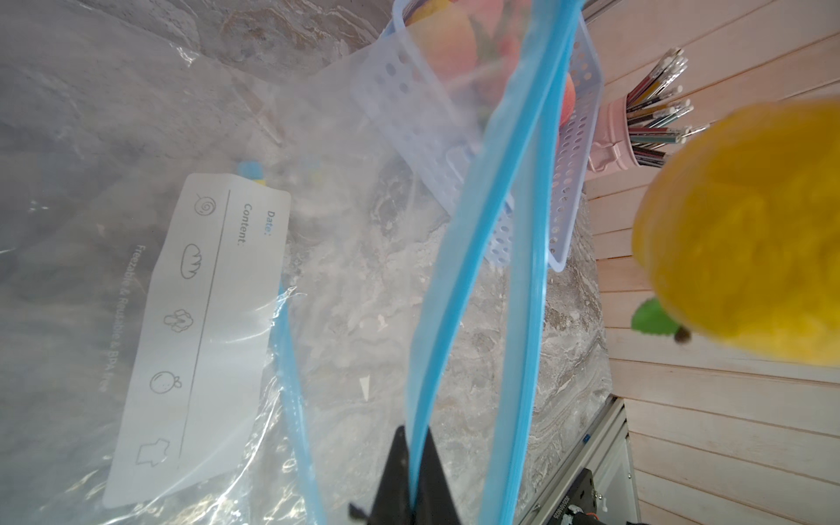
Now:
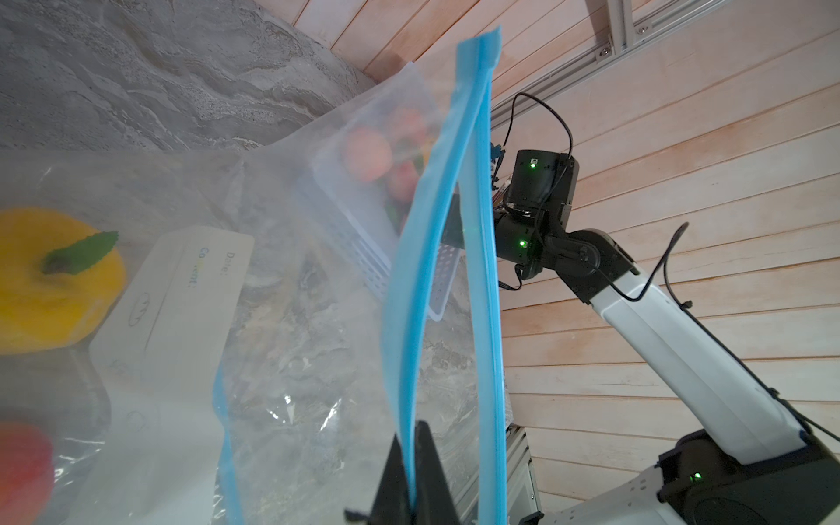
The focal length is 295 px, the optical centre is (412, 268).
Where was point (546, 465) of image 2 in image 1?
[649, 443]
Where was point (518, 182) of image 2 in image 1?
moved
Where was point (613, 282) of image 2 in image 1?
moved
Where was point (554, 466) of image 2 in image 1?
[661, 446]
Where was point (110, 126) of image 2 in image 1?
out of view
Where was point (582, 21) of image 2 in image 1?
out of view
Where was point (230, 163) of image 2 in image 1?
[265, 28]
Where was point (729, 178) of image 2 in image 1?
out of view
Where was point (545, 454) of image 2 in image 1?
[649, 431]
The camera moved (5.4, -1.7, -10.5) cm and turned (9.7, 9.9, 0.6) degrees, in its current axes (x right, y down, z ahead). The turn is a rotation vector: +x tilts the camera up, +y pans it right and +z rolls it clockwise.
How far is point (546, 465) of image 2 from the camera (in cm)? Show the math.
In image 1: (649, 443)
Lens distortion: small, but non-square pixels can throw off triangulation
Estimated depth ≈ 69.6 cm
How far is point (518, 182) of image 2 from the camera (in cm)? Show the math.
In image 1: it moved, so can't triangulate
Estimated depth ≈ 33.4 cm
